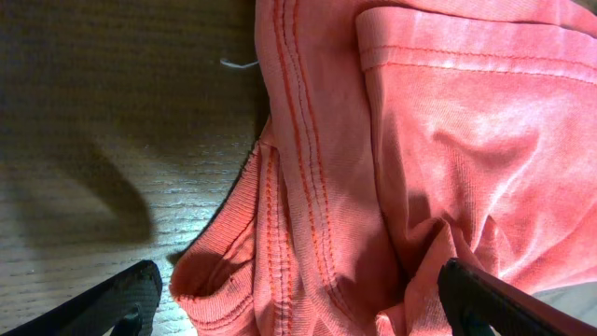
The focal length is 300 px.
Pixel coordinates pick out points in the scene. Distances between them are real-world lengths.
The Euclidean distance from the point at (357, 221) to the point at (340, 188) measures 0.015 meters.
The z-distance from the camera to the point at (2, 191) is 0.089 meters.
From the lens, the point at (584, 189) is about 0.148 meters away.
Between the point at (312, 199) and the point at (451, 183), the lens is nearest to the point at (312, 199).
